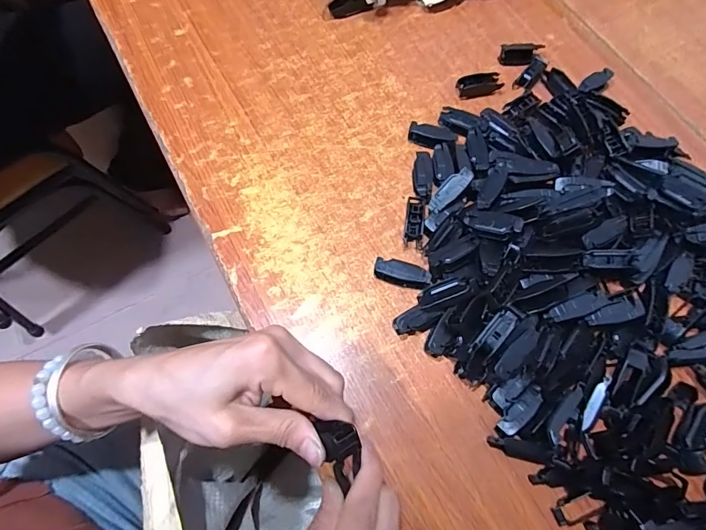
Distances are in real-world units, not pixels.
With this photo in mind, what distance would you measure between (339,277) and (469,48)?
316mm

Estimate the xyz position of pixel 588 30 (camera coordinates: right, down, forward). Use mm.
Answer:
(281, -280, 491)

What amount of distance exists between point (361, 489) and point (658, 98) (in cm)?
50.7

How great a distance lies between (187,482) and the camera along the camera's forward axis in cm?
37.9

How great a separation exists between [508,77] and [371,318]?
316 mm

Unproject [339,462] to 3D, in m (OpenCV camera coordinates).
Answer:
(-0.007, 0.103, 0.218)

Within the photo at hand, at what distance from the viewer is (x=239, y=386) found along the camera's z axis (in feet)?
0.703

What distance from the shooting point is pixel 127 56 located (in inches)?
17.86

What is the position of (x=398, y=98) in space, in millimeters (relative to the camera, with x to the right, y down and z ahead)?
(49, -179, 446)

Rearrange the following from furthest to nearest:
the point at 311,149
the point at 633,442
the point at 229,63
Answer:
the point at 229,63 > the point at 311,149 > the point at 633,442

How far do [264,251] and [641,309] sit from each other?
0.316 metres

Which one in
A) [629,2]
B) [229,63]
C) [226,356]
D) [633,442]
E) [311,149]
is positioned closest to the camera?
[226,356]

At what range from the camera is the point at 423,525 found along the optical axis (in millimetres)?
297

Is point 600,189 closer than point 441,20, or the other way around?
point 600,189

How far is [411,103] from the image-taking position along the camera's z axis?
44.5cm

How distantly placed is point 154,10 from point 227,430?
48.7 centimetres

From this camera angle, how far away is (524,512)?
0.299m

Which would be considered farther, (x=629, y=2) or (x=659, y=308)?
(x=629, y=2)

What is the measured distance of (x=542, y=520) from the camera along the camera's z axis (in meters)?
0.297

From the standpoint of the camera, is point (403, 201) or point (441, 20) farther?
point (441, 20)

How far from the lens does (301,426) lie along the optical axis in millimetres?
224

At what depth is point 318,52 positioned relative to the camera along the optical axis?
0.468 metres

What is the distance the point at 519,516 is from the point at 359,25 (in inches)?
20.06
